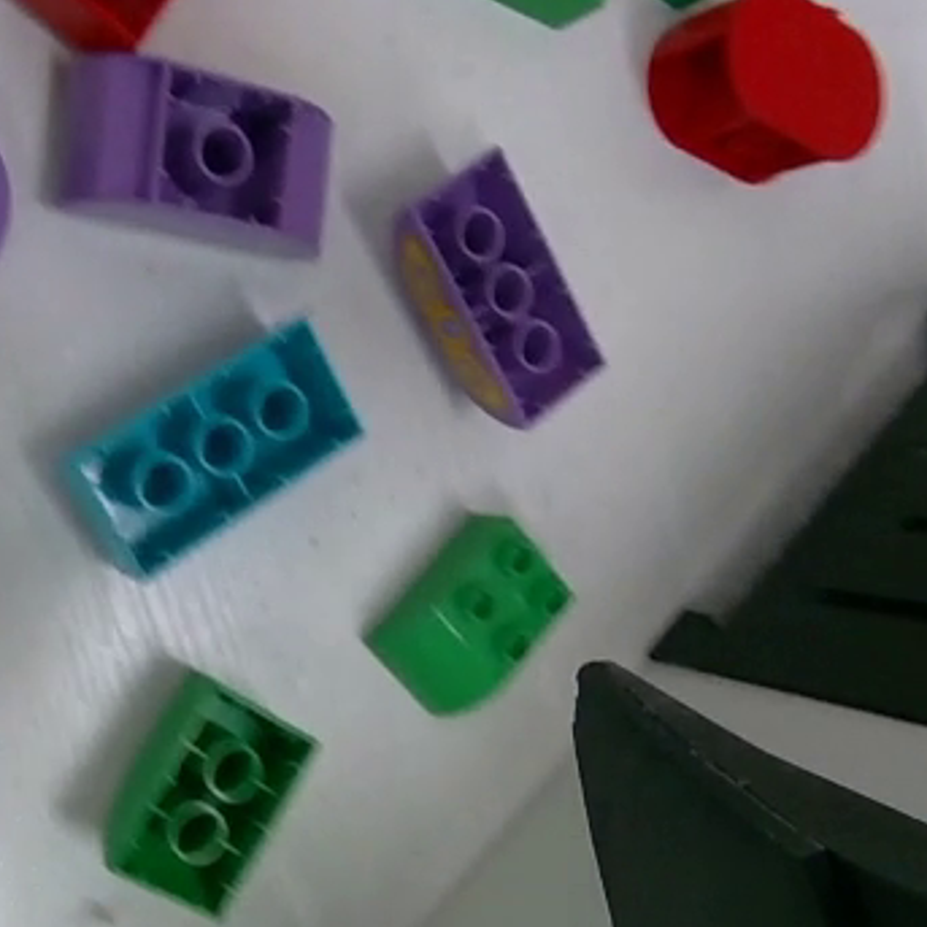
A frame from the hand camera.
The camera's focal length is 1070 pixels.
Do the gripper's fingertips sit more than 5.9 cm away from the green studded lego at <485, 604>, measured in a straight line?
[a] Yes [b] No
[a]
If the robot picked up the small red lego at <768, 90>, would it need to carry it left or right to reach the green studded lego at <485, 604>?
[a] left [b] right
[a]
To get to the small red lego at <768, 90>, what vertical direction in the photo does the green studded lego at <485, 604> need to move in?
[a] down [b] up
[b]
